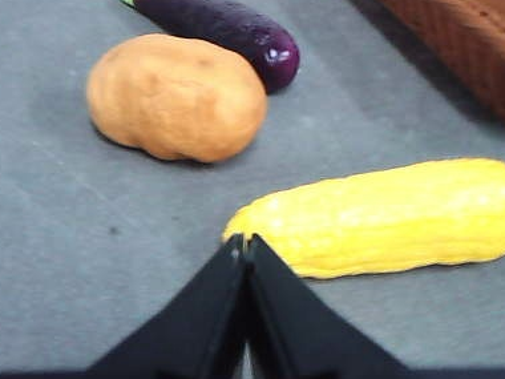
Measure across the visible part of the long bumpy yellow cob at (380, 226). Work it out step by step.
Actual size ≈ 4.2 cm
Endpoints: (374, 171), (386, 273)
Size in pixels = √((386 − 374)² + (273 − 171)²) = 103 px
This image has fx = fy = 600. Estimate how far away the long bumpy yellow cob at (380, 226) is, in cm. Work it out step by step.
Distance = focal length × actual size / size in pixels = 600 × 4.2 / 103 = 24.5 cm
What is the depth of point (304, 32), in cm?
44.2
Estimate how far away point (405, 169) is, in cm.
26.2
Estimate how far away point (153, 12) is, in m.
0.422
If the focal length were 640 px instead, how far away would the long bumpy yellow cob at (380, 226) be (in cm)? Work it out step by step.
Distance = focal length × actual size / size in pixels = 640 × 4.2 / 103 = 26.1 cm
